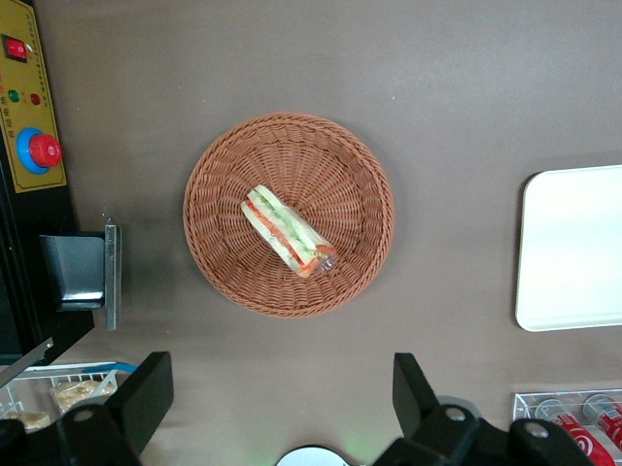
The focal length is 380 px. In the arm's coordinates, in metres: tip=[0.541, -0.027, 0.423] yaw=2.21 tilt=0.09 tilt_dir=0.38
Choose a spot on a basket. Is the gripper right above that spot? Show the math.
Basket: pixel (224, 146)
Spot straight below the gripper: (309, 205)
Gap right in the picture ≈ -0.111 m
Gap up in the picture ≈ 0.087 m
Picture right, in the arm's axes = (cos(yaw), sin(yaw)) = (cos(2.21), sin(2.21)) = (-0.597, 0.803)
Picture up, in the arm's axes = (-sin(yaw), cos(yaw)) = (-0.803, -0.597)
Move = gap right · picture right + gap up · picture up = -0.111 · (-0.597, 0.803) + 0.087 · (-0.803, -0.597) = (-0.004, -0.141) m
New position = tip + move = (0.541, -0.027) + (-0.004, -0.141) = (0.537, -0.168) m
Length of the move = √((-0.004)² + (-0.141)²) = 0.141 m
Lined up (within 0.02 m)? 0.141 ≥ 0.02, so no
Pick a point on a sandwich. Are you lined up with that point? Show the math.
Sandwich: pixel (289, 230)
Spot straight below the gripper: (309, 205)
Gap right in the picture ≈ -0.025 m
Gap up in the picture ≈ -0.020 m
Picture right, in the arm's axes = (cos(yaw), sin(yaw)) = (cos(2.21), sin(2.21)) = (-0.597, 0.803)
Picture up, in the arm's axes = (-sin(yaw), cos(yaw)) = (-0.803, -0.597)
Move = gap right · picture right + gap up · picture up = -0.025 · (-0.597, 0.803) + (-0.020) · (-0.803, -0.597) = (0.031, -0.008) m
New position = tip + move = (0.541, -0.027) + (0.031, -0.008) = (0.572, -0.035) m
Length of the move = √(0.031² + (-0.008)²) = 0.032 m
Lined up (within 0.02 m)? 0.032 ≥ 0.02, so no
